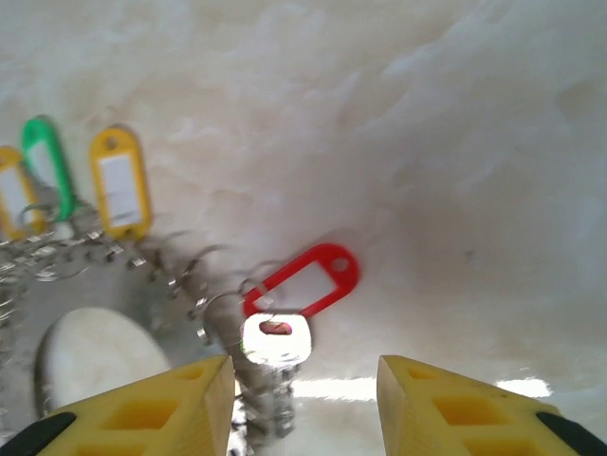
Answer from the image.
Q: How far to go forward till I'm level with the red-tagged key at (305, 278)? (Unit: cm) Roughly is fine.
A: I'd say 5 cm.
